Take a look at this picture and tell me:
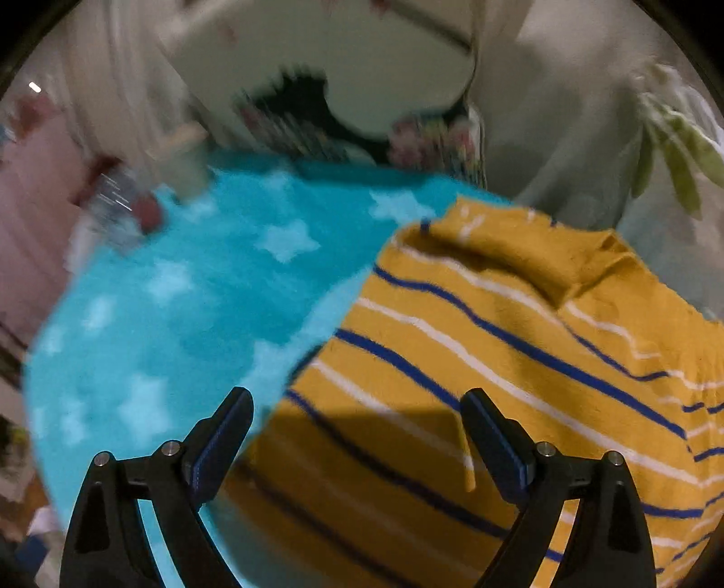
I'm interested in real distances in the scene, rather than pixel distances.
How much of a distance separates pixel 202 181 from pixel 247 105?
0.383 ft

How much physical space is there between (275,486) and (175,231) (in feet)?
0.880

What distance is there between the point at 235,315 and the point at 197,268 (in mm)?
73

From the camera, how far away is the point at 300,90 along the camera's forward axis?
0.175m

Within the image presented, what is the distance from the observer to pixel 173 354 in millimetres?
163

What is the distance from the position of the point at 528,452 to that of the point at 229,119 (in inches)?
14.92

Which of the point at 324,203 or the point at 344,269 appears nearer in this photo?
the point at 344,269

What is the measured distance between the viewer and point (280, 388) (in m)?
0.149

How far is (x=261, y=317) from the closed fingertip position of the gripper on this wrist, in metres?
0.087

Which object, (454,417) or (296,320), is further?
(296,320)

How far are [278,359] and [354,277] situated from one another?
0.076 meters

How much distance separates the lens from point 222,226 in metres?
0.239

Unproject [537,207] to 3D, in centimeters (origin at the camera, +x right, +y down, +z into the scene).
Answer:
(20.2, -11.5, 25.0)

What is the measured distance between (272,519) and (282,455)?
0.036 metres

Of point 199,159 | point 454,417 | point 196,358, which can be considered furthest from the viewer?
point 199,159

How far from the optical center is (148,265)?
22.0cm

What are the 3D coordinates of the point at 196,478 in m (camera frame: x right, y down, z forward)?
(-0.045, 0.047, 0.057)

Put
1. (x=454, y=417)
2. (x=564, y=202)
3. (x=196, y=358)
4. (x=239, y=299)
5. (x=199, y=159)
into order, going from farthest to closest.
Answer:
(x=199, y=159) > (x=564, y=202) > (x=239, y=299) > (x=196, y=358) > (x=454, y=417)

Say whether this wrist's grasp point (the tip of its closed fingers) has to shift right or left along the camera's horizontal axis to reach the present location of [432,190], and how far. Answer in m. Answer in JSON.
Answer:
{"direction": "right", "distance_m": 0.069}

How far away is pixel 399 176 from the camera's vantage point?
248 millimetres

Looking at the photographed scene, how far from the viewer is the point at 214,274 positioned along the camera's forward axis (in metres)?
0.203

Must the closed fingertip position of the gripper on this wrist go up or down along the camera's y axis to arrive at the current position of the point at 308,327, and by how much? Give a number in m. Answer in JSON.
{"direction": "up", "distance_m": 0.026}

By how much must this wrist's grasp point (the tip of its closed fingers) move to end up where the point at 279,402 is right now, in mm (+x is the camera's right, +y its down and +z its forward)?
(-44, 14, 12)

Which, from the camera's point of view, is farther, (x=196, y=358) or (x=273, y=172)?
(x=273, y=172)

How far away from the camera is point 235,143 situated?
0.964ft

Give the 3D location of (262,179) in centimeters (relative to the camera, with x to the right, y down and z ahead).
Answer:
(-10.8, -14.8, 27.7)

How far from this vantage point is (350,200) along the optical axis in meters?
0.243
